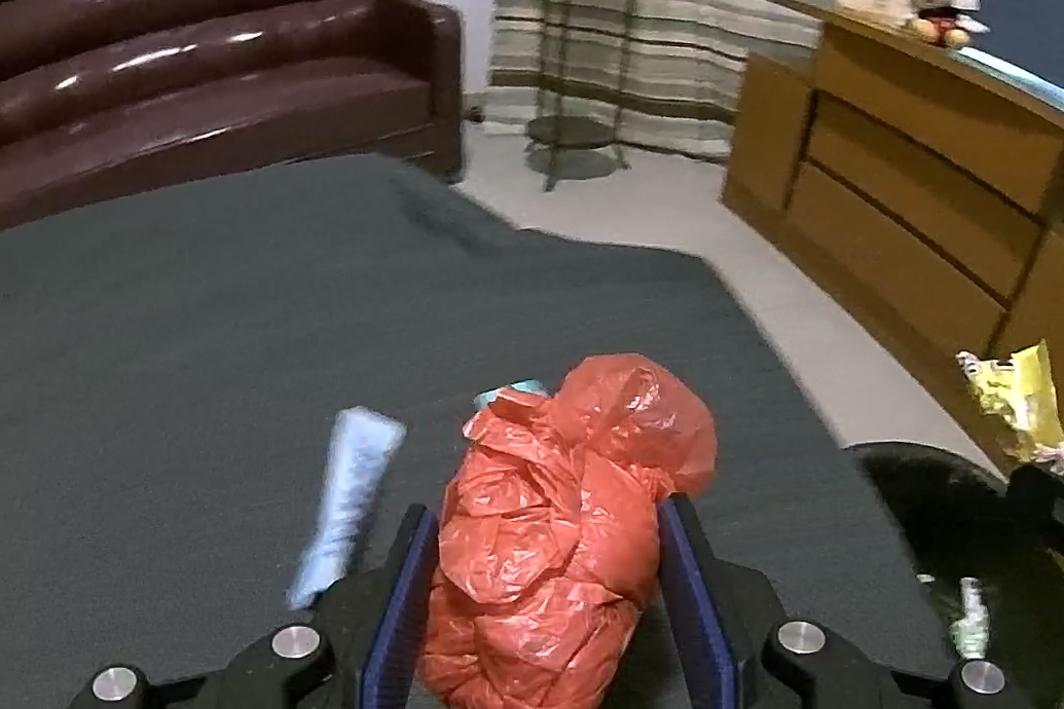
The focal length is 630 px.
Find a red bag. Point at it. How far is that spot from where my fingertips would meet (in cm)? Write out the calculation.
Where the fingertips would meet: pixel (548, 530), depth: about 13.1 cm
Red bag: pixel (545, 580), depth: about 10.2 cm
Ahead = object depth - fingertip depth = 10.2 - 13.1 = -2.9 cm
Right of the fingertips: about -0.1 cm
Down from the fingertips: about 0.1 cm
Straight-line distance = sqrt(ahead^2 + right^2 + down^2) = sqrt((-2.9)^2 + (-0.1)^2 + 0.1^2) = 2.9 cm
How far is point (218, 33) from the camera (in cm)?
147.7
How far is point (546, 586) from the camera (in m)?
0.102
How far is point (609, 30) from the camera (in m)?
1.737
